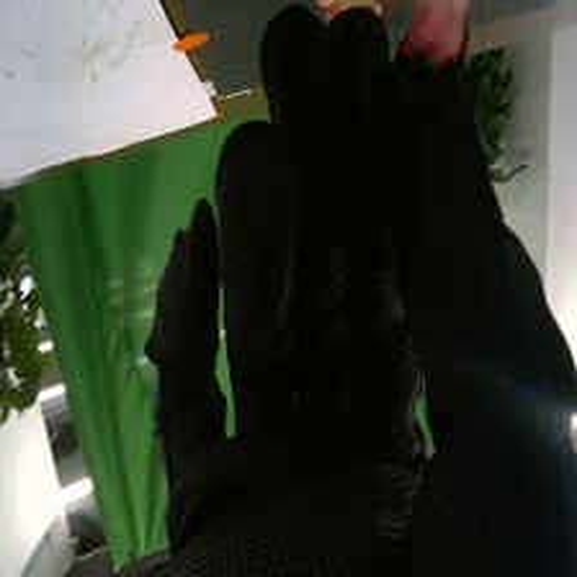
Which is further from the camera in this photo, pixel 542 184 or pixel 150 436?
pixel 542 184

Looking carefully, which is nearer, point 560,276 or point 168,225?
point 168,225

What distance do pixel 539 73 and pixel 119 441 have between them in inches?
112.89

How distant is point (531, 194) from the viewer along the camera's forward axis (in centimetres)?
210.4

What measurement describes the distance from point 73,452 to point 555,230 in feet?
14.580

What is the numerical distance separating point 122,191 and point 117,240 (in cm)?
11.1

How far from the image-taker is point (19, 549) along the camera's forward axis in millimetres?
2600

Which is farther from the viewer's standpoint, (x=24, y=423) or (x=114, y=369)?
(x=24, y=423)

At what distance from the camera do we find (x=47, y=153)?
28.5cm

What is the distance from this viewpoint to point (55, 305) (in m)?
1.149

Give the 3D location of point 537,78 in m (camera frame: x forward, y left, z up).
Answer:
(2.022, -1.722, 0.820)

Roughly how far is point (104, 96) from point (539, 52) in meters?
2.714

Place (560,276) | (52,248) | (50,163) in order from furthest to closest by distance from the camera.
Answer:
1. (560,276)
2. (52,248)
3. (50,163)

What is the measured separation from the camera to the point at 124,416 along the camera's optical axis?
1270 millimetres

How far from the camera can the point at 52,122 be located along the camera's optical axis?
21.8 cm

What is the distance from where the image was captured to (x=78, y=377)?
121.0cm

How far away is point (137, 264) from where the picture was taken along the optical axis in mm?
1171

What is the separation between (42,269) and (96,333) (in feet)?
0.760

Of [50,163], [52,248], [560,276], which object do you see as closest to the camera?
[50,163]

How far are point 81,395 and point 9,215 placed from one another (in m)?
1.629

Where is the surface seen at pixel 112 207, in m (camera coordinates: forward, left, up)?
(1.125, 0.698, 0.173)

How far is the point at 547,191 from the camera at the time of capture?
2020 mm

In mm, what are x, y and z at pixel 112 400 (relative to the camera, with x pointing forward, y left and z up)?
(1253, 777, -279)
